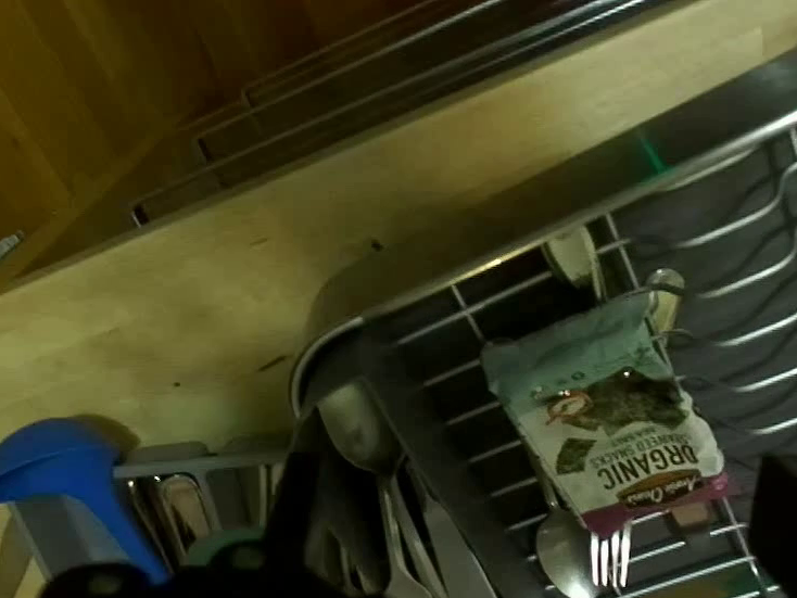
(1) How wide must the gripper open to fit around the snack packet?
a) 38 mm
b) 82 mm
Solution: b) 82 mm
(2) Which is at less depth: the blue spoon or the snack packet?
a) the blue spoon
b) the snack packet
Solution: b) the snack packet
